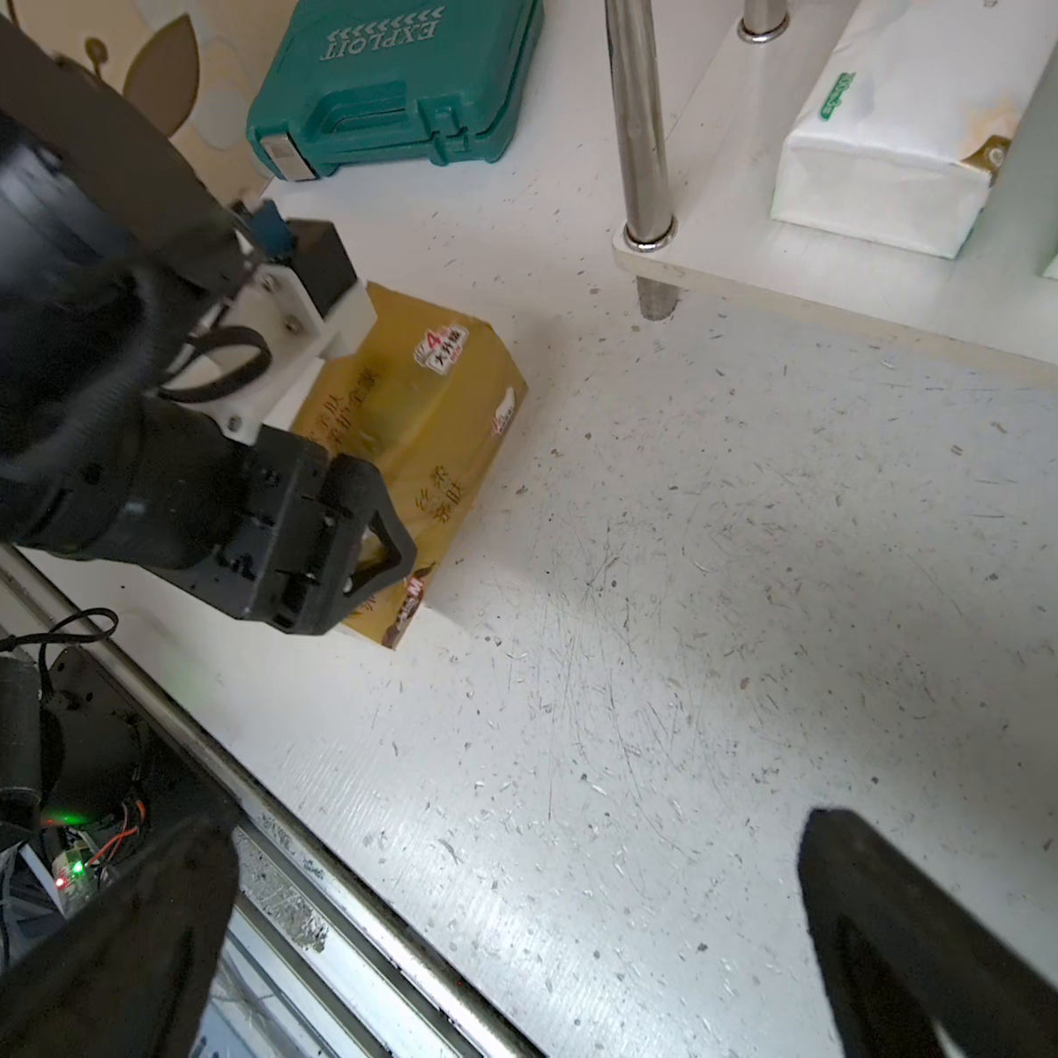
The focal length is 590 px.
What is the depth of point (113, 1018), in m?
0.07
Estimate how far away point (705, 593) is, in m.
0.34
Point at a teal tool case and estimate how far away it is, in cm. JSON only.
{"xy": [388, 82], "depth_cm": 48.6}
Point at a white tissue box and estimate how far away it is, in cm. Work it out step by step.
Location: (905, 126)
Edge pixels: (826, 65), (1007, 148)
Apparent size = √((1007 − 826)² + (148 − 65)²) = 199 px
Actual size ≈ 8.8 cm
Depth = focal length × actual size ÷ apparent size = 590 × 8.8 ÷ 199 = 26.1 cm
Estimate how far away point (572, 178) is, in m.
0.47
